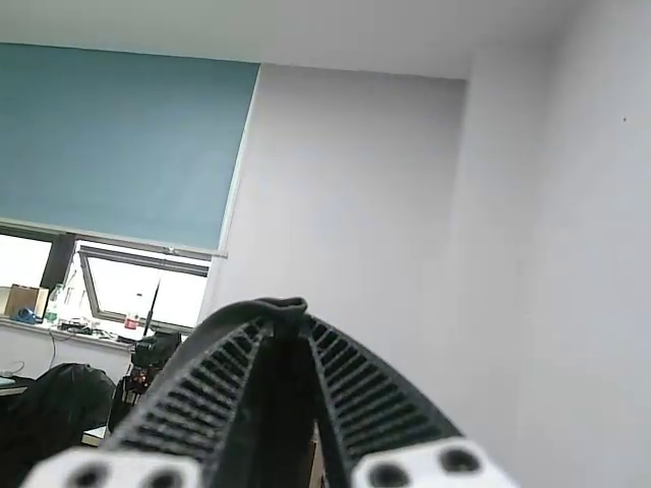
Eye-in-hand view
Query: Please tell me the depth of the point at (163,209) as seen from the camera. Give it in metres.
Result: Approx. 2.04 meters.
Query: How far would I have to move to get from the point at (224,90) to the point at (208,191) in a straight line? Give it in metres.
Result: Approx. 0.50 meters.
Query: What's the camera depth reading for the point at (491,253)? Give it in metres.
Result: Approx. 1.54 meters.
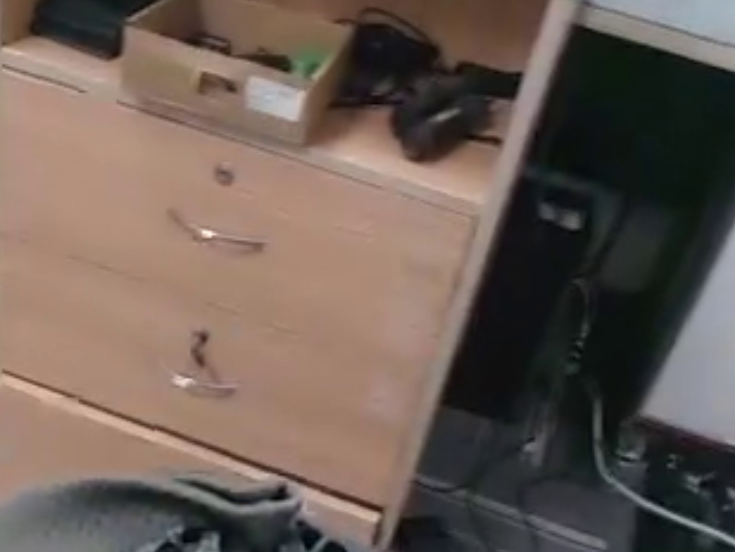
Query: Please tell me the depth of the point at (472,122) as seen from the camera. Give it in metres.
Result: Approx. 1.02 meters.
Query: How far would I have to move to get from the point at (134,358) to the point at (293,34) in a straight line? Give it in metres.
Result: Approx. 0.37 meters.
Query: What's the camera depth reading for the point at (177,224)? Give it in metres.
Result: Approx. 1.02 meters.
